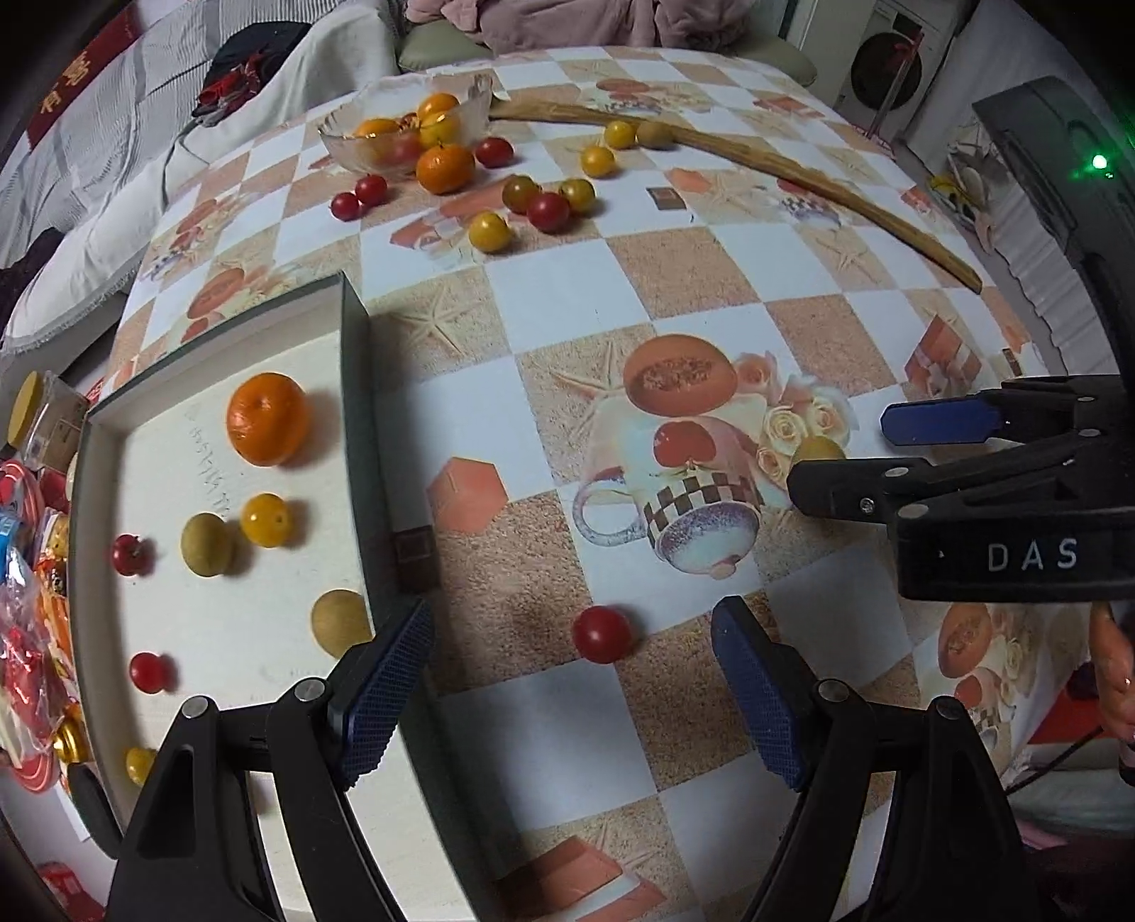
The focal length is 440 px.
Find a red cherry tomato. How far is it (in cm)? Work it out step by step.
Location: (604, 633)
Edges: (572, 634), (632, 634)
Size in pixels = 632 − 572 = 60 px
Actual size ≈ 2.0 cm
Distance from the camera = focal length × actual size ÷ size in pixels = 440 × 2.0 ÷ 60 = 14.7 cm
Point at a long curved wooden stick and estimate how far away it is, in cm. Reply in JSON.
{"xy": [781, 171], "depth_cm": 23.7}
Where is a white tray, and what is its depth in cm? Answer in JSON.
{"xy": [355, 398], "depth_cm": 15.3}
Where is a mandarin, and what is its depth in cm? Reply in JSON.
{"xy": [445, 169], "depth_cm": 20.2}
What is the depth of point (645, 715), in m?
0.144
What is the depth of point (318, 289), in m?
0.162
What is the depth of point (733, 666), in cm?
9.6
